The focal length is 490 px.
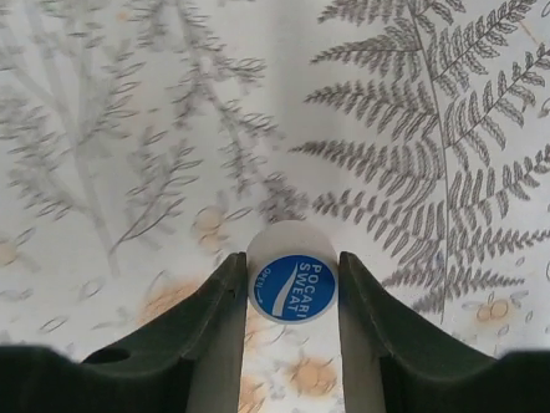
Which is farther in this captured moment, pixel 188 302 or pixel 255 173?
pixel 255 173

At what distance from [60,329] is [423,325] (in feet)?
0.522

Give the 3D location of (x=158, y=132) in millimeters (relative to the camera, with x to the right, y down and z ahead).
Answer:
(-39, -25, 165)

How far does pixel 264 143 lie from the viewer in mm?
168

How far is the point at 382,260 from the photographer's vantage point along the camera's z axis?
0.617 feet

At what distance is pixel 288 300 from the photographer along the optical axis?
0.147 m

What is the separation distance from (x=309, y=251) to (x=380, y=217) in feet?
0.162

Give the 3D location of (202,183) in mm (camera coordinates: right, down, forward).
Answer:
(-25, -8, 173)

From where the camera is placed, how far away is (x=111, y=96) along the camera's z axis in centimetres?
16.0

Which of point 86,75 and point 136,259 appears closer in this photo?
point 86,75

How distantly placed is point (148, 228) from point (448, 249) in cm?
11.4

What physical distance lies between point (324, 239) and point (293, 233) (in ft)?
0.034

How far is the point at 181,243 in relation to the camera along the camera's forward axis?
18.3cm

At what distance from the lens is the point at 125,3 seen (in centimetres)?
14.8

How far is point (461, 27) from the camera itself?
0.501 ft

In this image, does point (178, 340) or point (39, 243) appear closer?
point (178, 340)

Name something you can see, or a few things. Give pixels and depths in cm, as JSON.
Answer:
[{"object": "blue bottle cap", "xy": [293, 286], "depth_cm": 14.4}]

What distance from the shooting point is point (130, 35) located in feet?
0.498
